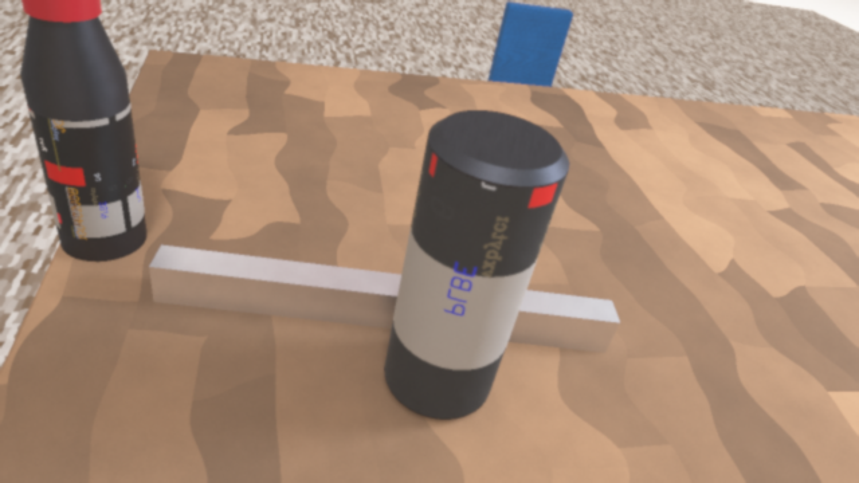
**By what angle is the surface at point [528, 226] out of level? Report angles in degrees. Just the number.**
90

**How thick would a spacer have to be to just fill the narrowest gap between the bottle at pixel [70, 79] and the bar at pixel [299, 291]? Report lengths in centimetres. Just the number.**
2.9

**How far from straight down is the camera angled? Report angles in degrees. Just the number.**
54

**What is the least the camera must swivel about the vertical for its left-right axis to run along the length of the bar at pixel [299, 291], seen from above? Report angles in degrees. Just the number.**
1

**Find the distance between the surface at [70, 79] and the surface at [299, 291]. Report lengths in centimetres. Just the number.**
13.9

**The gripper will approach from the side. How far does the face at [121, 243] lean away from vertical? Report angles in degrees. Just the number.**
0

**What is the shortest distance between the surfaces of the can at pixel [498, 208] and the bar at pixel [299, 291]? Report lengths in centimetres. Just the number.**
0.5

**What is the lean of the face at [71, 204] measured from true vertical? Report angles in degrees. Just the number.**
0

